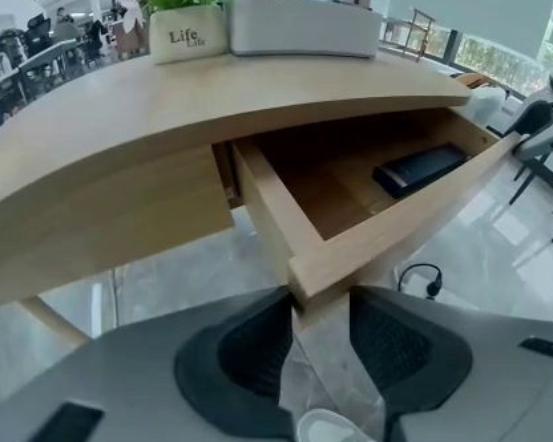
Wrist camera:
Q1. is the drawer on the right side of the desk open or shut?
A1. it's pulled open.

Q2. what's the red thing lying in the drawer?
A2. the thing lying in the drawer isn't red, it's black or very dark.

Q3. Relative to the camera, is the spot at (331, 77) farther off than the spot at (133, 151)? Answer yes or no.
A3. Yes.

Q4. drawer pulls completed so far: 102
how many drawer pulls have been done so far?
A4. 102 drawer pulls

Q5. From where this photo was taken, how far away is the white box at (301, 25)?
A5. 8.3 in.

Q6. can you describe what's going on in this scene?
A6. a gripper is at the front of a light wooden desk, right by the corner of a drawer with a dark object inside. a potted plant and a white container sit on top of the desk. behind it there's a bright room with a shiny floor, chairs and a window.

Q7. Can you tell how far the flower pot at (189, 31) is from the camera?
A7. 8.3 in.

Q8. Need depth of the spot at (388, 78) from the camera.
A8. 6.8 in.

